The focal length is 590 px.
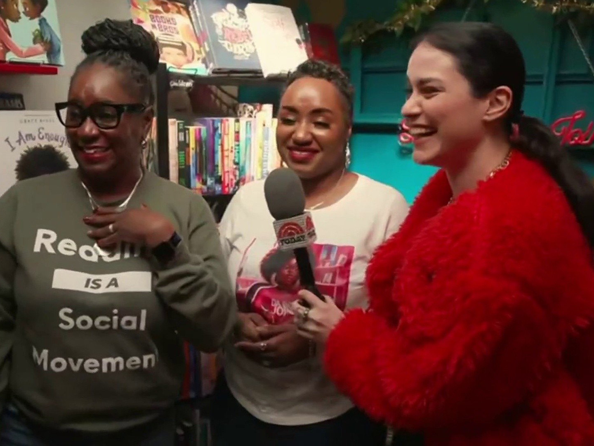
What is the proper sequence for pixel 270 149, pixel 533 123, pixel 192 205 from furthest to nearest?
pixel 270 149 > pixel 192 205 > pixel 533 123

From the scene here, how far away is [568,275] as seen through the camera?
0.85 metres

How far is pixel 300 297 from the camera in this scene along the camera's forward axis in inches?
42.9

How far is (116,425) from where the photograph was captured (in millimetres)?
1129

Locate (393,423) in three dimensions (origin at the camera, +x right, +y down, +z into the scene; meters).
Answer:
(0.15, 0.31, 0.92)

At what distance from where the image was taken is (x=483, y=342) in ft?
2.62

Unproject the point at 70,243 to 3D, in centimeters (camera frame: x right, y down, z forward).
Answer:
(-43, 4, 111)

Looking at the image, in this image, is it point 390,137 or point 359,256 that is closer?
point 359,256

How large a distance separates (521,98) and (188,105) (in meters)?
1.72

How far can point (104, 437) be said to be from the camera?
3.71 ft

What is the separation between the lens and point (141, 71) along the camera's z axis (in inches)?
46.6

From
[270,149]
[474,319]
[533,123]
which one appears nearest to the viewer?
[474,319]

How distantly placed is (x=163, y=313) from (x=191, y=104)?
152 centimetres

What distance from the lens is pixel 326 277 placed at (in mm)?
1261

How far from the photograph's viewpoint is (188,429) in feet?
6.89

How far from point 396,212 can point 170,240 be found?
1.66 feet

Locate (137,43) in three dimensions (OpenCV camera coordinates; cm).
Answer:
(-32, -36, 120)

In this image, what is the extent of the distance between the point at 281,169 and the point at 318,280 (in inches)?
10.4

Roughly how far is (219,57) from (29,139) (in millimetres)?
804

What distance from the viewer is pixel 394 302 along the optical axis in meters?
1.04

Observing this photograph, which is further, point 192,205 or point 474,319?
point 192,205

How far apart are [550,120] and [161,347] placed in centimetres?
190
